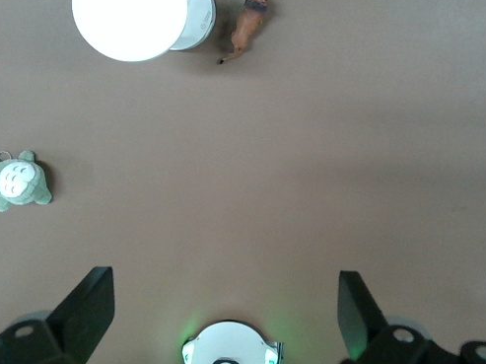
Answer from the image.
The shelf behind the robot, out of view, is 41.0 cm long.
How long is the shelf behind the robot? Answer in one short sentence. The shelf is 41.0 cm long.
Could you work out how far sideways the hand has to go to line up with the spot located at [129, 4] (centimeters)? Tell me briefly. Estimate: 11.5 cm to the left.
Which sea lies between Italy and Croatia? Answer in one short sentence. The Adriatic Sea lies between Italy and Croatia.
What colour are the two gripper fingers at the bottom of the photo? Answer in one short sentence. The gripper fingers are black.
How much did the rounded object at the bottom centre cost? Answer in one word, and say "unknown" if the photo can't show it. Unknown
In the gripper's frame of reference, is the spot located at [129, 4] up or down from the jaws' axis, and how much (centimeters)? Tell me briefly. Should be 19.0 cm up.
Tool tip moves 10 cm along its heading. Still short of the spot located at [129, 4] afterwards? Yes
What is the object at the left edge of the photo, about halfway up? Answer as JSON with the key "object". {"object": "plush toy"}
